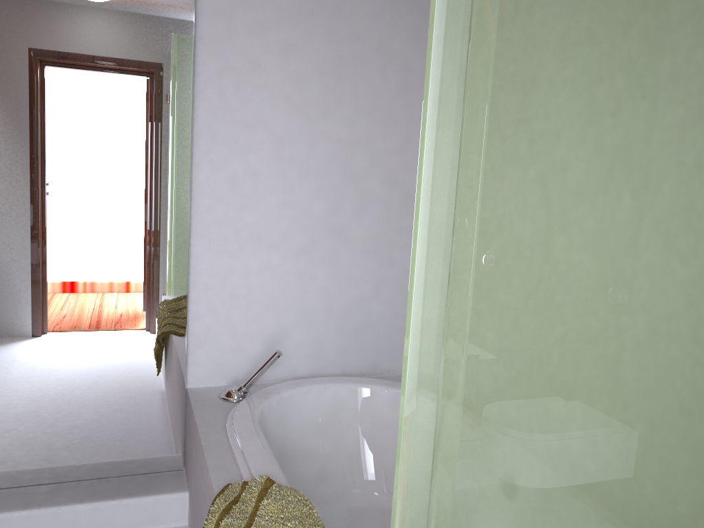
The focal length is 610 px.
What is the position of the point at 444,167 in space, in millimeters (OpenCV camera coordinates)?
(84, -88, 561)

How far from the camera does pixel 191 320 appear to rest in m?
2.29

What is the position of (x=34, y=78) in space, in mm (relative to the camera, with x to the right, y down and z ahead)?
(-1022, -598, 1980)

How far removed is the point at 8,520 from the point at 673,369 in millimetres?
2256

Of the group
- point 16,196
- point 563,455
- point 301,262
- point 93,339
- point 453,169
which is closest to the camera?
point 563,455

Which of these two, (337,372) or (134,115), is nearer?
(134,115)

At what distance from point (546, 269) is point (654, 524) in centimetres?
17

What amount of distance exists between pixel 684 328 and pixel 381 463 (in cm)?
214

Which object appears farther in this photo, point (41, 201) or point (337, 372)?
point (337, 372)

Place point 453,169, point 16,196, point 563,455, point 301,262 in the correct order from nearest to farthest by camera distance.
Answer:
point 563,455, point 453,169, point 16,196, point 301,262

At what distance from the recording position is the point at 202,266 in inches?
89.6

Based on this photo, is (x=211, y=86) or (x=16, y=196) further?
(x=211, y=86)

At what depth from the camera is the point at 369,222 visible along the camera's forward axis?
248 cm

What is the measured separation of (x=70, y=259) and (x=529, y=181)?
1972 millimetres

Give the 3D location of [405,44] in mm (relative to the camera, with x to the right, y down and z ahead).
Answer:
(212, -862, 2412)

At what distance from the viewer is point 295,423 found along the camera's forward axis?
7.48 feet

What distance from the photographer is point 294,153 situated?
233 centimetres

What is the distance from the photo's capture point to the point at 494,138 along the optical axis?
1.65 feet

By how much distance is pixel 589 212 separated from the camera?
0.40 metres

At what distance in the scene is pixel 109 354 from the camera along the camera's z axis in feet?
7.19

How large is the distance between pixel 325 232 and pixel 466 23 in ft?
6.19

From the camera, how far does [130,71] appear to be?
2072 mm

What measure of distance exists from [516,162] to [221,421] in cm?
176
